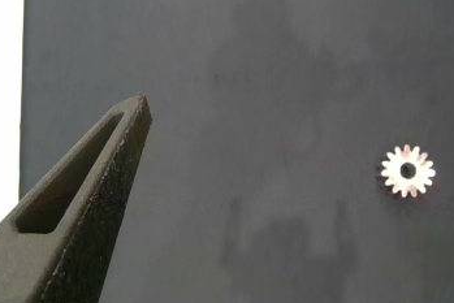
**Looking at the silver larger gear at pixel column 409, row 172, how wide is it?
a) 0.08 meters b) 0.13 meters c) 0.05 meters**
c

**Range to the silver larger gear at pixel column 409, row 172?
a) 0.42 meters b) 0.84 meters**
a

